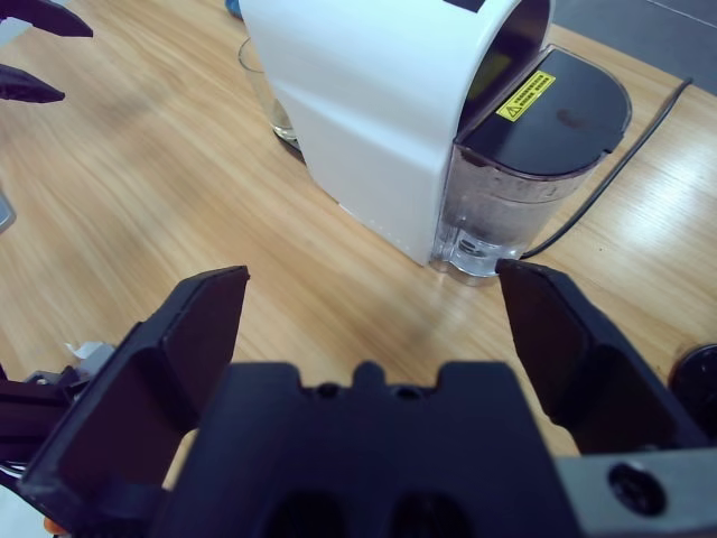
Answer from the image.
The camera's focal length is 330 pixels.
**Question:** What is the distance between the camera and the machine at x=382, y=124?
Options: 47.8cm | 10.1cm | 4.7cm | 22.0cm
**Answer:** 22.0cm

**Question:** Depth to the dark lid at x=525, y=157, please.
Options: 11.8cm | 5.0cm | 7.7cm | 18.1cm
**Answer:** 18.1cm

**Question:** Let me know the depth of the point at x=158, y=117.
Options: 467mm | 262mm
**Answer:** 467mm

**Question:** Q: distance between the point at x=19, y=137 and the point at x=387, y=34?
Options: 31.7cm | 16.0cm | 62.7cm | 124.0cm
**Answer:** 62.7cm

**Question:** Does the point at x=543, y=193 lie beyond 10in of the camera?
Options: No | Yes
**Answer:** No

